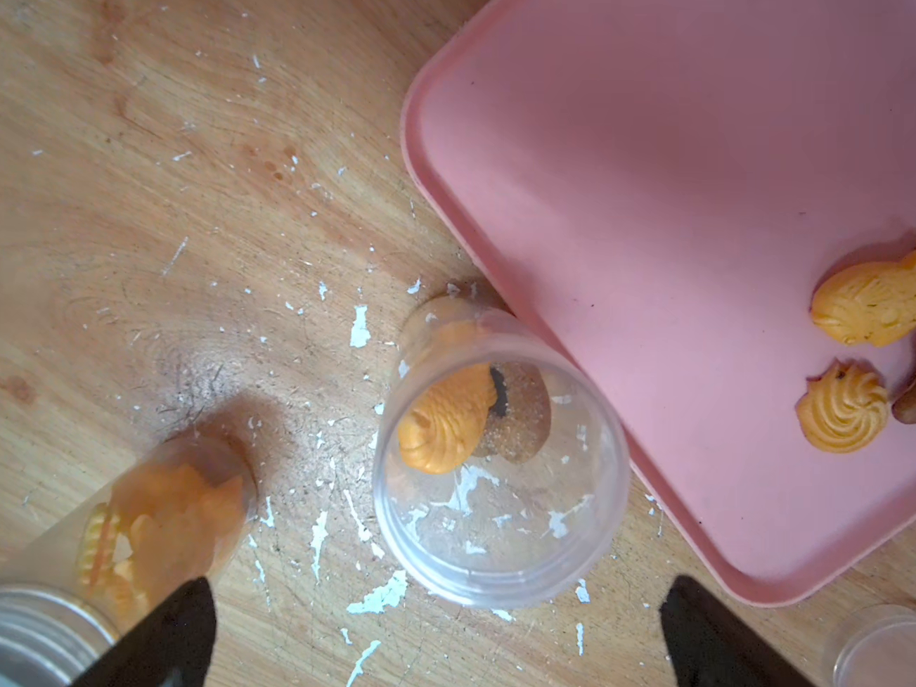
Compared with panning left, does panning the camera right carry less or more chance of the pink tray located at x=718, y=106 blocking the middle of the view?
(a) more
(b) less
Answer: (a)
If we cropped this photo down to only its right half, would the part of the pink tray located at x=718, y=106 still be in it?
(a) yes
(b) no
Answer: (a)
